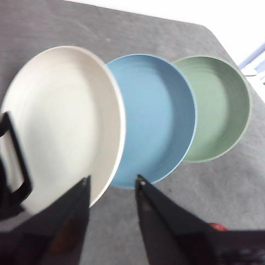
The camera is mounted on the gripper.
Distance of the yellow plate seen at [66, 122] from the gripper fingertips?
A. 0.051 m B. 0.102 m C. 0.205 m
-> C
